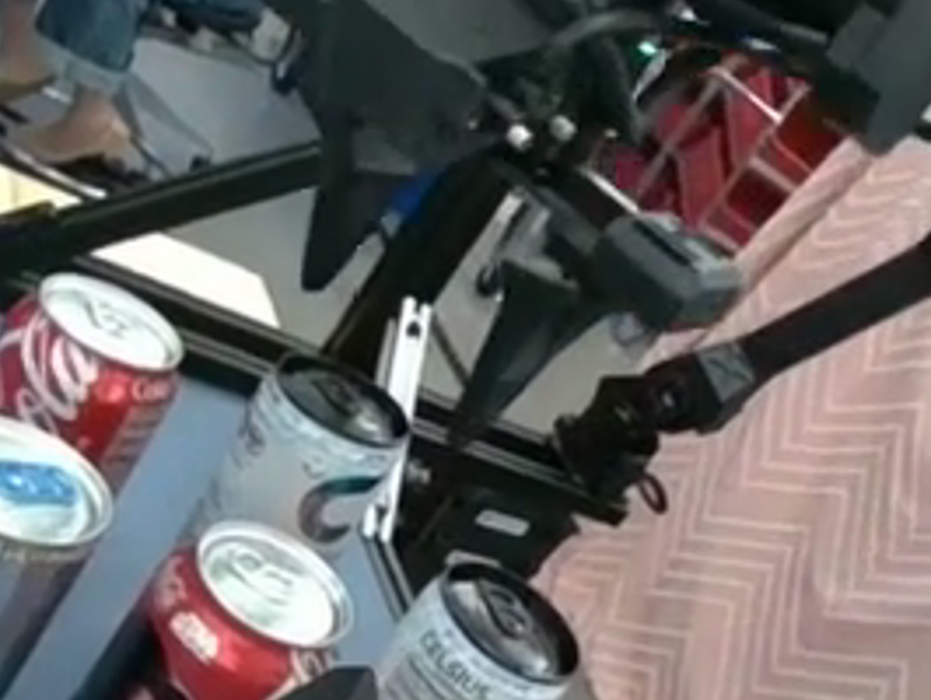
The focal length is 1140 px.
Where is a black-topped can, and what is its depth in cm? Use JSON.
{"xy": [313, 460], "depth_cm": 38.4}
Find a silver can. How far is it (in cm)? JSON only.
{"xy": [484, 656], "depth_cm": 33.3}
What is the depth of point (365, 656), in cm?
53.8
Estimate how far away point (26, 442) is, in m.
0.31
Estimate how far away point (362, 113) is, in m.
0.34
